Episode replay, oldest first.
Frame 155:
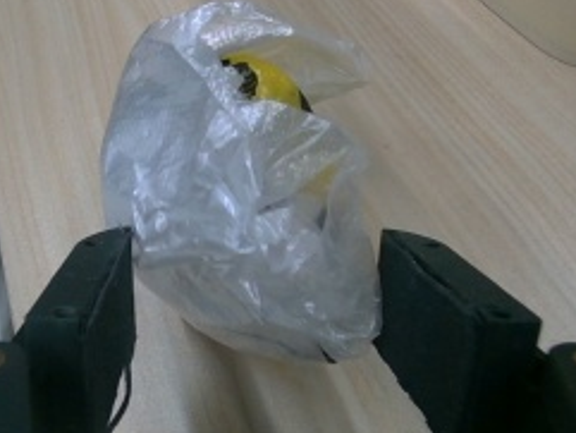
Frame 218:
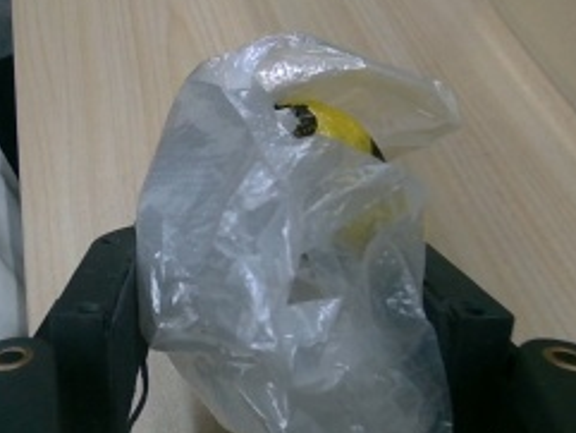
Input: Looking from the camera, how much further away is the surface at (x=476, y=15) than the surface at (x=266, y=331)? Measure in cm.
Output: roughly 13.5 centimeters
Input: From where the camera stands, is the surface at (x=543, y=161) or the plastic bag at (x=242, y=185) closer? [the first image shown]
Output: the plastic bag at (x=242, y=185)
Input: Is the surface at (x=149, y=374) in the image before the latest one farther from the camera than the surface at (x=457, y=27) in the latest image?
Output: no
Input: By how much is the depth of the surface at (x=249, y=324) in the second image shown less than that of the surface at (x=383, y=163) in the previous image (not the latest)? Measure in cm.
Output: 8.9 centimeters
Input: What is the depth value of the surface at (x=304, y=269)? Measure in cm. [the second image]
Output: roughly 7.5 centimeters
